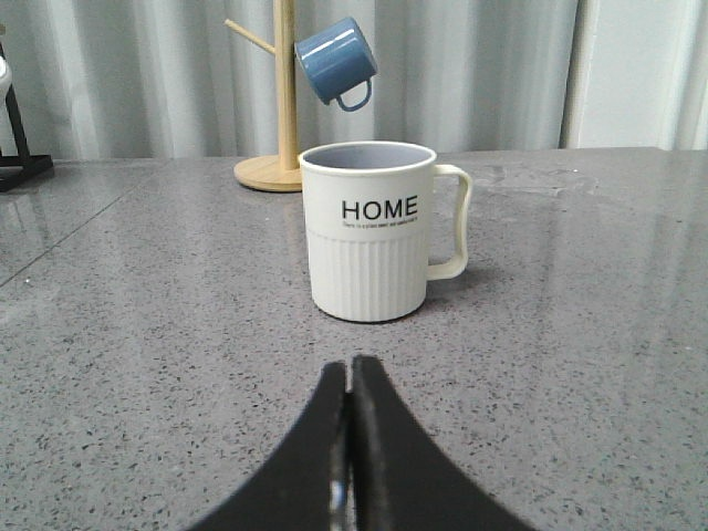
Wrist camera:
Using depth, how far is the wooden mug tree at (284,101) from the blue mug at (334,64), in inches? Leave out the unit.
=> 2.9
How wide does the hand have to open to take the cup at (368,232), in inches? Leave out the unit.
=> 4.1
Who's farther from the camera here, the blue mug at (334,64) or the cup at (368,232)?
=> blue mug
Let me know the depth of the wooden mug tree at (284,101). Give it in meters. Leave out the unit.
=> 0.609
